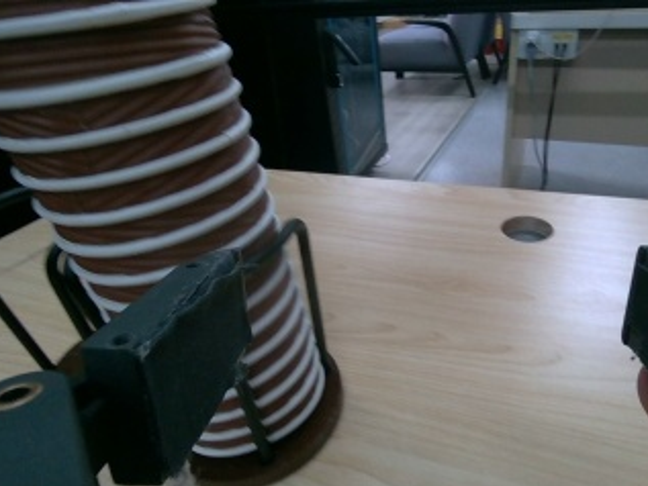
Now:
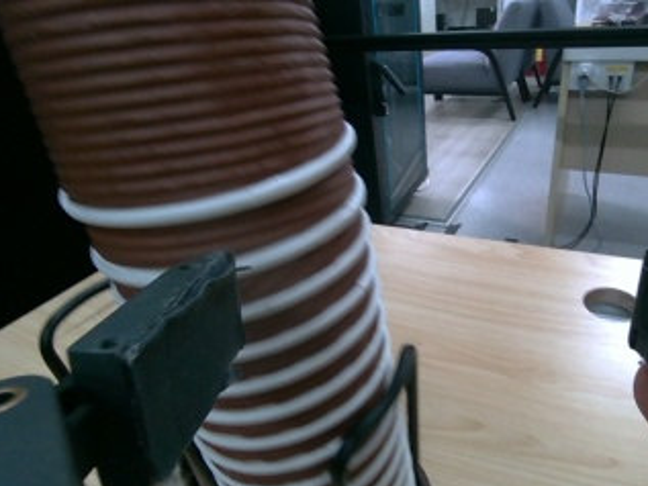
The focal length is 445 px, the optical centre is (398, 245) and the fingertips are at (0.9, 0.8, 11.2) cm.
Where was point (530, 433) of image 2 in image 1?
[437, 331]
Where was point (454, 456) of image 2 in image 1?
[366, 352]
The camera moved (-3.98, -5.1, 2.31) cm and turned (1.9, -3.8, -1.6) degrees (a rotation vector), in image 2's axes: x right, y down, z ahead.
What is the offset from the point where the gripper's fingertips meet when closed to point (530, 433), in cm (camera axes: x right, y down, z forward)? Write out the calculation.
Same point in image 1: (437, 331)
Lens distortion: small
With the camera's turn undone = (437, 331) rotated by (-1.9, 3.8, 1.6) degrees = (465, 349)
Parallax in y = 349 − 433 = -84 px
Pixels from centre = 349 − 245 = 104 px
Depth = (focal length × move down − pixels from centre × move ahead) / parallax = (445 × (-5.1) − 104 × 2.31) / (-84) = (-2269.5 − 240.24) / (-84) = -2509.74 / (-84) = 29.9 cm
Right of the camera = (x − centre x) × depth / focal length = (530 − 398) × 29.9 / 445 = 8.9 cm
Down from the camera = (y − centre y) × depth / focal length = (433 − 245) × 29.9 / 445 = 12.6 cm
From the fingertips = (right, down, depth) − fingertips = (8.9, 12.6, 29.9) − (0.9, 0.8, 11.2) = (8.0, 11.8, 18.7) cm
Between the fingers? no
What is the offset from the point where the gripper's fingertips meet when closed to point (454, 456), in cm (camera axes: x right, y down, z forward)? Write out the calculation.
Same point in image 1: (366, 352)
Lens distortion: small
With the camera's turn undone = (366, 352) rotated by (-1.9, 3.8, 1.6) degrees = (392, 367)
Parallax in y = 367 − 456 = -89 px
Pixels from centre = 367 − 245 = 122 px
Depth = (focal length × move down − pixels from centre × move ahead) / parallax = (445 × (-5.1) − 122 × 2.31) / (-89) = (-2269.5 − 281.82) / (-89) = -2551.32 / (-89) = 28.7 cm
Right of the camera = (x − centre x) × depth / focal length = (454 − 398) × 28.7 / 445 = 3.6 cm
Down from the camera = (y − centre y) × depth / focal length = (456 − 245) × 28.7 / 445 = 13.6 cm
From the fingertips = (right, down, depth) − fingertips = (3.6, 13.6, 28.7) − (0.9, 0.8, 11.2) = (2.7, 12.8, 17.5) cm
Between the fingers? no
